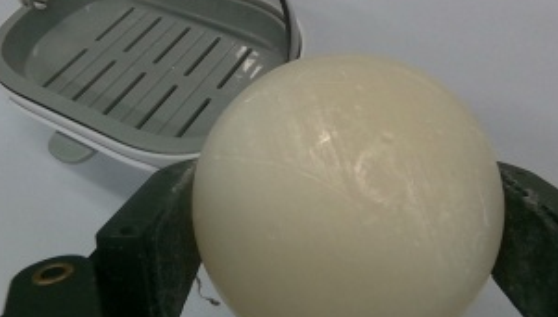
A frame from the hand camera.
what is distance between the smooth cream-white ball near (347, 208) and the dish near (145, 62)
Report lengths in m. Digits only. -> 0.131
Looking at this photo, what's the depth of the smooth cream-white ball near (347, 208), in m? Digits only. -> 0.072
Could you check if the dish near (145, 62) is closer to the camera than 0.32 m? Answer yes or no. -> Yes.
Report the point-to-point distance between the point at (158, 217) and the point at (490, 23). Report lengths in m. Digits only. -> 0.182
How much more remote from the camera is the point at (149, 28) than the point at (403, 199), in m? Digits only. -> 0.111
